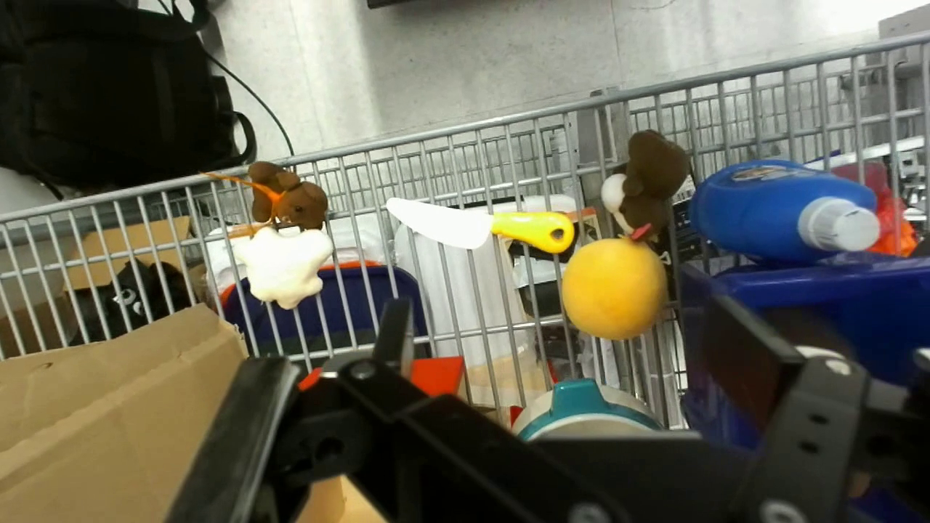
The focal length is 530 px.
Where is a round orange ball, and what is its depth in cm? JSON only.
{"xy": [615, 288], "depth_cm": 32.0}
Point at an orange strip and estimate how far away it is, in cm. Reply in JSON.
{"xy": [277, 197], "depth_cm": 36.1}
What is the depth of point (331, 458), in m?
0.11
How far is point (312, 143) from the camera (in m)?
1.09
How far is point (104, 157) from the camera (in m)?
0.83
